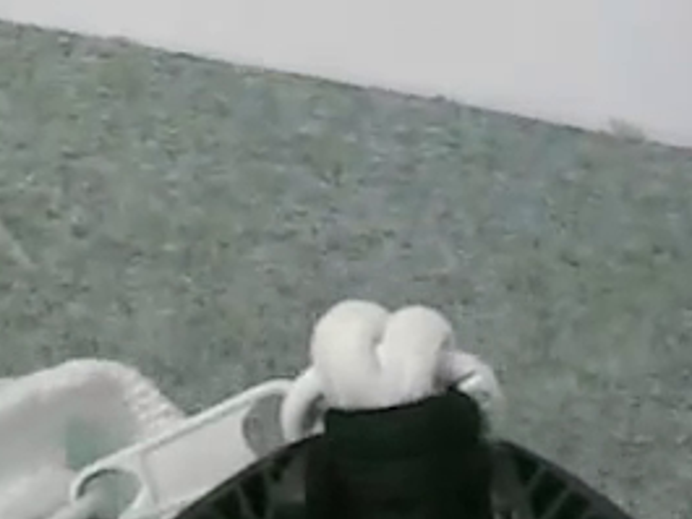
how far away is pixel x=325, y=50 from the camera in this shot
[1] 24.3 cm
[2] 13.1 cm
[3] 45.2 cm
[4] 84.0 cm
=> 3
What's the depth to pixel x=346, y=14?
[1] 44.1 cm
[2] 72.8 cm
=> 1
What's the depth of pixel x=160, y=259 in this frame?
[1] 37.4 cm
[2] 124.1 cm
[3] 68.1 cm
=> 1
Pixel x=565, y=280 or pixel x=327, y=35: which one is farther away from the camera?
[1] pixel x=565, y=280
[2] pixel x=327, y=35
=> 2
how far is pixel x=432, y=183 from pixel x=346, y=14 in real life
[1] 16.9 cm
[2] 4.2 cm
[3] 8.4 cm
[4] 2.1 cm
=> 3
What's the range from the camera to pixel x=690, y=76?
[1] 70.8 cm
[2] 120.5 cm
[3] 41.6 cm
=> 3
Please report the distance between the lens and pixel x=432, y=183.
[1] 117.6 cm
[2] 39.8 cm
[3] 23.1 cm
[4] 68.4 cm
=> 2
